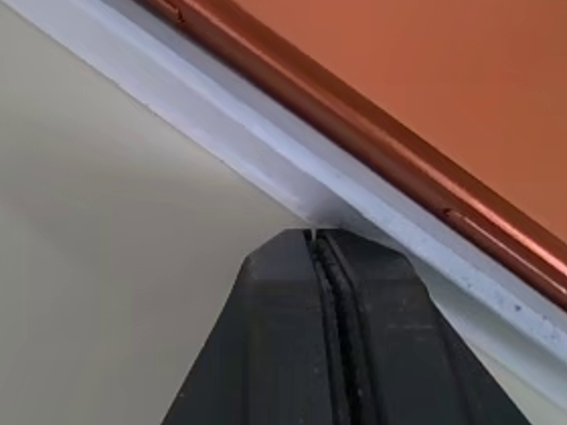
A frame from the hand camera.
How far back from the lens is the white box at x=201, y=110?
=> approximately 91 mm
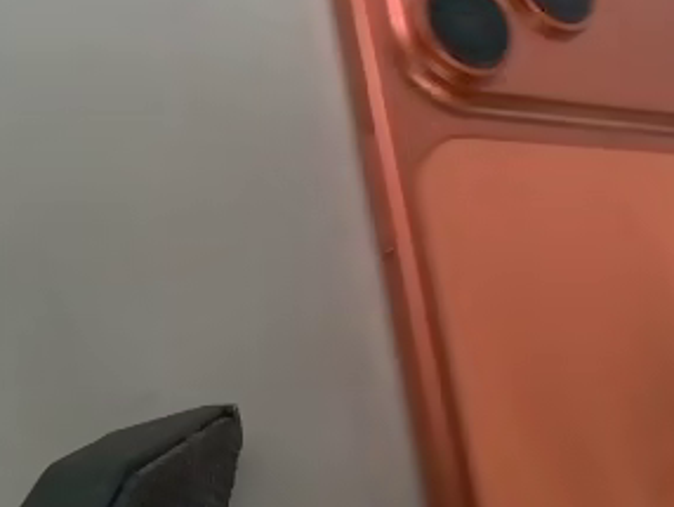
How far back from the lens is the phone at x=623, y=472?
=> approximately 110 mm
